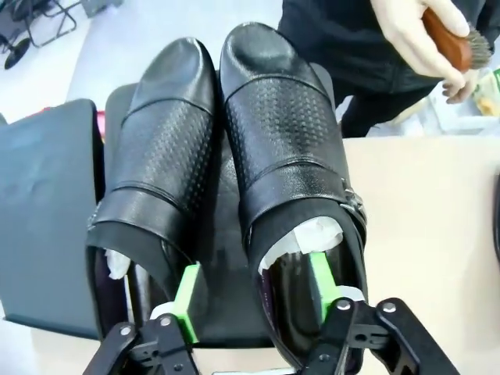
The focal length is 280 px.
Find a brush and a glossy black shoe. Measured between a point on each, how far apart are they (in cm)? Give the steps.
Brush: pixel (469, 52), depth ≈ 19.3 cm
Glossy black shoe: pixel (285, 138), depth ≈ 16.5 cm
Difference in the image plane ≈ 22.1 cm
Depth difference = 19.3 − 16.5 = 2.8 cm
Straight-line distance = √(difference in the image plane² + depth difference²) = √(22.1² + 2.8²) = 22.3 cm
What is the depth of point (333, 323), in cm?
8.8
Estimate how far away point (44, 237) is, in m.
0.250
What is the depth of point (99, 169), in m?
0.248
